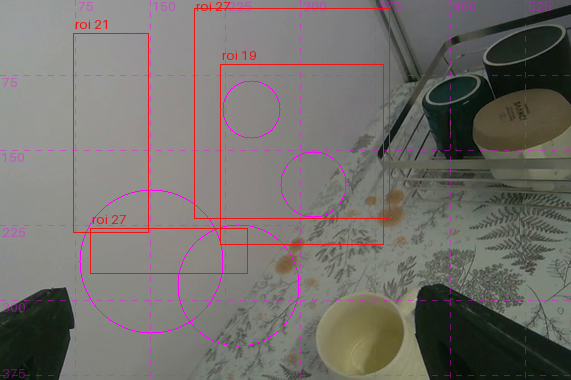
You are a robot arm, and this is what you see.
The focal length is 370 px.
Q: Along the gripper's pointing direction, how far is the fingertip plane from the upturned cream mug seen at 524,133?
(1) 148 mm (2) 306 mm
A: (2)
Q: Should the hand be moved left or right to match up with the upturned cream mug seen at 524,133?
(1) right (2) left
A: (1)
